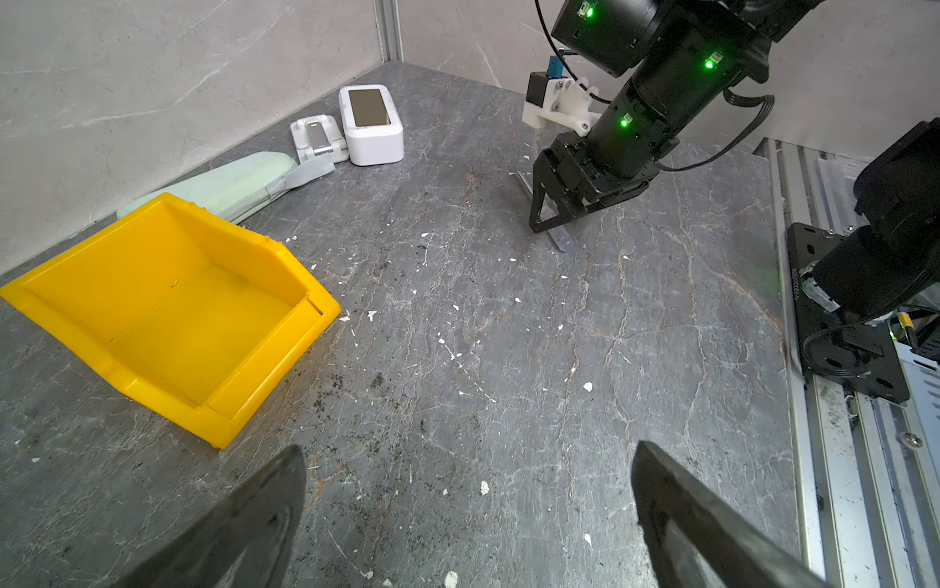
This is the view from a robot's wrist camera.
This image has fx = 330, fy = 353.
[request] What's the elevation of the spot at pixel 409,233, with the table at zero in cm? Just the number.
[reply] 0.0
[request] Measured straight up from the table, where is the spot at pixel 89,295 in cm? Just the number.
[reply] 4.8
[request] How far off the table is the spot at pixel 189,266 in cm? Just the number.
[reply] 1.9
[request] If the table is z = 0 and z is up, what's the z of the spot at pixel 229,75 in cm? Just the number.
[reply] 6.7
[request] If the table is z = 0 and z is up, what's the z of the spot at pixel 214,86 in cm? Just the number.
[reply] 6.2
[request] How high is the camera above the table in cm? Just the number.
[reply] 26.5
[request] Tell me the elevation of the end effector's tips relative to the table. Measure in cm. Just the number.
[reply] 16.0
